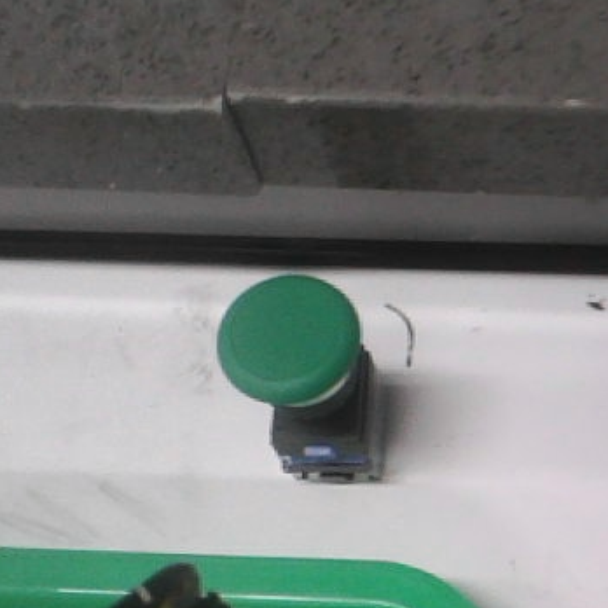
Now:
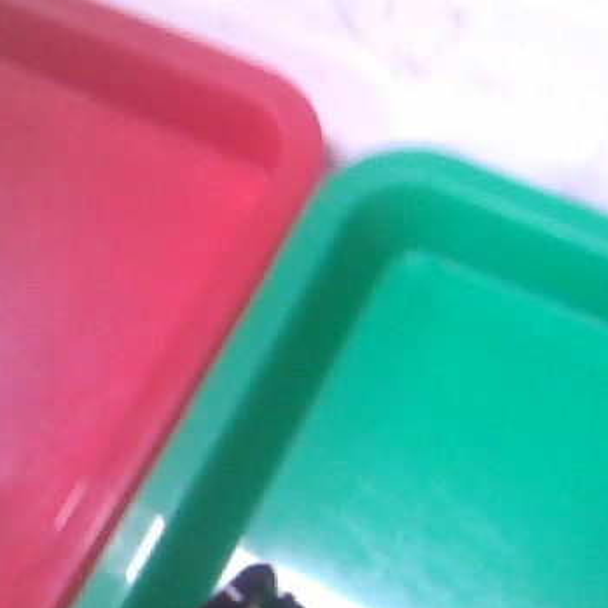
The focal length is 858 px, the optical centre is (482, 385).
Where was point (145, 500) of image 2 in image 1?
out of view
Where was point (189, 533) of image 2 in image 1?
out of view
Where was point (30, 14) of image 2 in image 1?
out of view
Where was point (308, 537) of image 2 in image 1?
out of view
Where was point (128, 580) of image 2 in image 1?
out of view
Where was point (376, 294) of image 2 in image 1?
out of view
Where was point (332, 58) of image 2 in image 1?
out of view
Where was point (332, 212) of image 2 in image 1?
out of view
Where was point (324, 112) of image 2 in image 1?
out of view
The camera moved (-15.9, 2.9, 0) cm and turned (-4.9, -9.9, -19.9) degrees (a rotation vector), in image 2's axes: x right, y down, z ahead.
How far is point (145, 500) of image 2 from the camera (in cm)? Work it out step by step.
In image 1: out of view, so can't triangulate
Depth by eye ~ 24.5 cm
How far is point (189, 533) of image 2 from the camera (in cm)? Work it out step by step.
In image 1: out of view, so can't triangulate
Depth by eye ~ 25.2 cm
